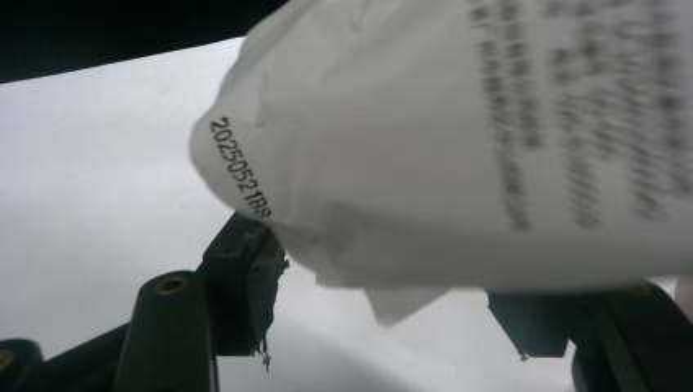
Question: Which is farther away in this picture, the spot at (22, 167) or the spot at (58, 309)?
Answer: The spot at (22, 167)

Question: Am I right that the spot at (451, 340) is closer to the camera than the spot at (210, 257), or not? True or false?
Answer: False

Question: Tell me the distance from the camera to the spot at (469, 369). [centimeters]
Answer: Approx. 15.1 cm

